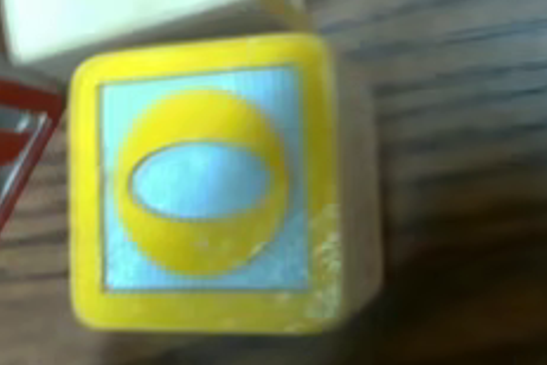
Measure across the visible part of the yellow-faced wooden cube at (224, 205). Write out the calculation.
True size ~ 3.0 cm
Endpoints: (222, 42), (227, 333)
Size in pixels = sqrt((227 - 222)**2 + (333 - 42)**2) = 291 px
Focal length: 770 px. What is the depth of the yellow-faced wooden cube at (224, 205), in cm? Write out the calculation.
Depth = focal length * true size / size in pixels = 770 * 3.0 / 291 = 7.9 cm
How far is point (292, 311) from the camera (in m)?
0.076
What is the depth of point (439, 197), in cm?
10.1
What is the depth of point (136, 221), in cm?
8.2
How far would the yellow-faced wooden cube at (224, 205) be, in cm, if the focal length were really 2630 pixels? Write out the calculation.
Depth = focal length * true size / size in pixels = 2630 * 3.0 / 291 = 27.1 cm
